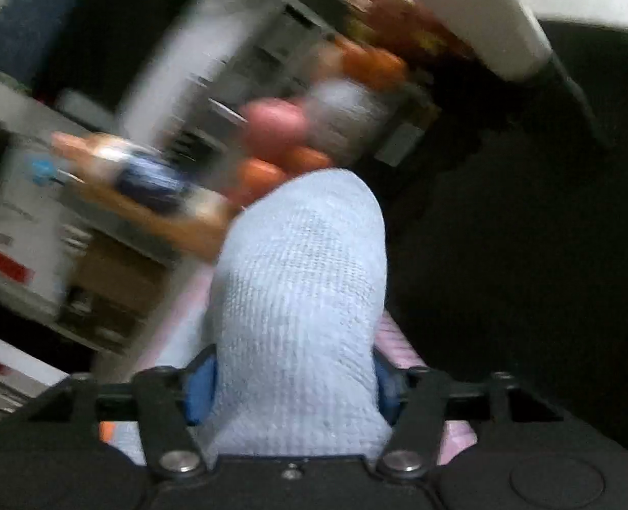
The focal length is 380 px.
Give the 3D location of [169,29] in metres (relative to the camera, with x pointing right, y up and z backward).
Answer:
(-0.827, 1.337, -1.840)

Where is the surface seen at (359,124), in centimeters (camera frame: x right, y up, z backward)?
(4.5, 12.8, -35.7)

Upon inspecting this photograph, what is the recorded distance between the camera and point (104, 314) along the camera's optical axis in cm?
236.2

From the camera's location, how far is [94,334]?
243.2 centimetres

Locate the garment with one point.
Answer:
[301,287]

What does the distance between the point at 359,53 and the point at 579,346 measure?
1.079ft

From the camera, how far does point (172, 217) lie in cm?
41.9

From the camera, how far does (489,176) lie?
254 millimetres

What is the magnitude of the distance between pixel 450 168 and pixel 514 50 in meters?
0.123

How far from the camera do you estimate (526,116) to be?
24.7 cm

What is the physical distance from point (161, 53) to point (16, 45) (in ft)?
3.448

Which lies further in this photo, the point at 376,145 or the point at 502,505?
the point at 376,145

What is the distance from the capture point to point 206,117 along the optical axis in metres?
2.064

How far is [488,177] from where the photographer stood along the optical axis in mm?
255

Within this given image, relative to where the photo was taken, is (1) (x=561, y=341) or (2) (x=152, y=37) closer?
(1) (x=561, y=341)

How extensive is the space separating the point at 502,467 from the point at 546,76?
310 millimetres

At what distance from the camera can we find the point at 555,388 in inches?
6.00

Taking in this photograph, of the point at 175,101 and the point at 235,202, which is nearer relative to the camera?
the point at 235,202
